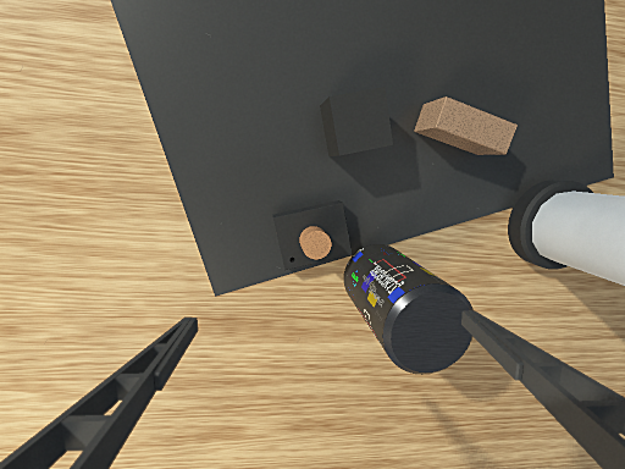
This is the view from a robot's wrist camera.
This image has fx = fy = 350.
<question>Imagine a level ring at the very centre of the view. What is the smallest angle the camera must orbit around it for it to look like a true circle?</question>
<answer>14 deg</answer>
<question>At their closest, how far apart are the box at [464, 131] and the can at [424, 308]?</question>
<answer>11 cm</answer>
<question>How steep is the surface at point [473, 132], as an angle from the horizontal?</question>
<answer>1 deg</answer>
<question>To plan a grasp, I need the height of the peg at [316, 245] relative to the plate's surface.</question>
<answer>2 cm</answer>
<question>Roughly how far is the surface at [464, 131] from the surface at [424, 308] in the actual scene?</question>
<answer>16 cm</answer>
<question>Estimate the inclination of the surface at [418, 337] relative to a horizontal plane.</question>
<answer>0 deg</answer>
